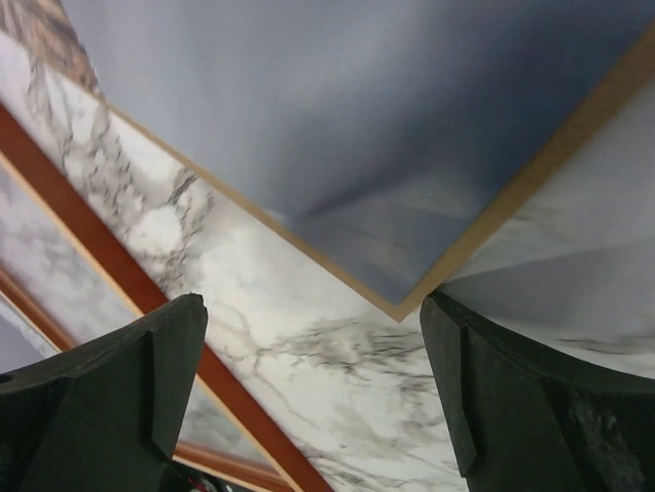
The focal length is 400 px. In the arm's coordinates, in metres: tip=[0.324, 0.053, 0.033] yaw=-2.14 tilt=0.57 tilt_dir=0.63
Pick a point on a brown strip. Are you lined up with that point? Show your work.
Brown strip: at (31, 163)
Going straight down, the gripper lands at: (343, 266)
Offset right in the image ≈ -0.204 m
Offset up in the image ≈ 0.002 m
Image right, in the arm's axes = (cos(yaw), sin(yaw)) = (cos(-2.14), sin(-2.14)) = (-0.539, -0.842)
Image up, in the arm's axes = (-sin(yaw), cos(yaw)) = (0.842, -0.539)
Move = offset right × image right + offset up × image up = -0.204 × (-0.539, -0.842) + 0.002 × (0.842, -0.539) = (0.112, 0.171) m
New position = tip + move = (0.324, 0.053) + (0.112, 0.171) = (0.436, 0.224) m
Distance to move = √(0.112² + 0.171²) = 0.204 m
Lined up (within 0.02 m)? 0.204 ≥ 0.02, so no
